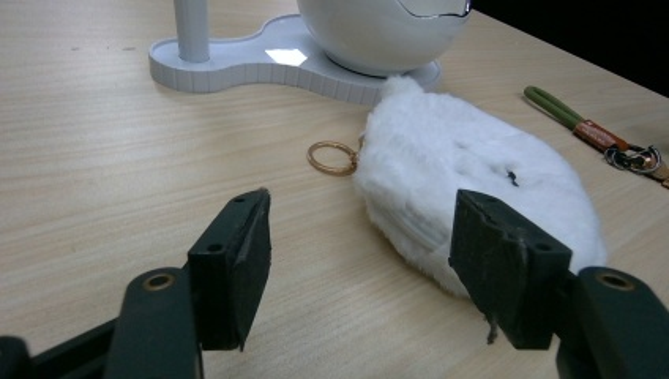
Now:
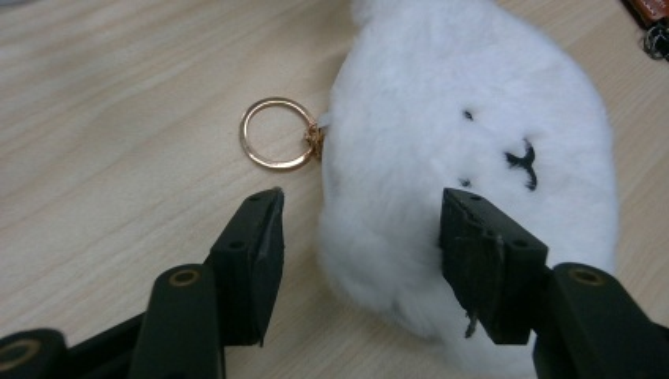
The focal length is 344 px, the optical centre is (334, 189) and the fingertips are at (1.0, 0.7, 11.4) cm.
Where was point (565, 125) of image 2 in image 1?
[536, 162]
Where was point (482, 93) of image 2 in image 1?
[469, 139]
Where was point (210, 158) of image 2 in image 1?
[286, 160]
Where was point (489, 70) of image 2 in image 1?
[473, 131]
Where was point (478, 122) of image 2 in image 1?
[468, 149]
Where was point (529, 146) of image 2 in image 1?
[509, 171]
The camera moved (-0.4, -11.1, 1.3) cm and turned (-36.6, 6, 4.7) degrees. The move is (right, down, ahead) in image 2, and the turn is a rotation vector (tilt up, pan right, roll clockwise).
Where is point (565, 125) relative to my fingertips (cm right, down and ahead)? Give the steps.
Same point in image 1: (536, 162)
Lens distortion: small
Without the rotation = (536, 162) rotated by (36.6, -6, -4.7) degrees = (532, -122)
Shift in y = -122 - 125 = -247 px
Pixels from centre = -122 - 189 = -311 px
Depth = (focal length × move down - pixels from centre × move ahead) / shift = (344 × (-11.1) - (-311) × 1.3) / (-247) = (-3818.4 - (-404.3)) / (-247) = -3414.1 / (-247) = 13.8 cm
Right of the camera = (x - centre x) × depth / focal length = (565 - 334) × 13.8 / 344 = 9.3 cm
Down from the camera = (y - centre y) × depth / focal length = (125 - 189) × 13.8 / 344 = -2.6 cm
From the fingertips = (right, down, depth) - fingertips = (9.3, -2.6, 13.8) - (1.0, 0.7, 11.4) = (8.3, -3.3, 2.4) cm
Is that point where the fingertips would close? no
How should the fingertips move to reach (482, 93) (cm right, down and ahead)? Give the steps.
Same point in image 1: (469, 139)
Lens distortion: small
Without the rotation = (469, 139) rotated by (36.6, -6, -4.7) degrees = (455, -160)
Shift in y = -160 - 93 = -253 px
Pixels from centre = -160 - 189 = -349 px
Depth = (focal length × move down - pixels from centre × move ahead) / shift = (344 × (-11.1) - (-349) × 1.3) / (-253) = (-3818.4 - (-453.7)) / (-253) = -3364.7 / (-253) = 13.3 cm
Right of the camera = (x - centre x) × depth / focal length = (482 - 334) × 13.3 / 344 = 5.7 cm
Down from the camera = (y - centre y) × depth / focal length = (93 - 189) × 13.3 / 344 = -3.7 cm
From the fingertips = (right, down, depth) - fingertips = (5.7, -3.7, 13.3) - (1.0, 0.7, 11.4) = (4.7, -4.4, 1.9) cm
Is that point where the fingertips would close? no
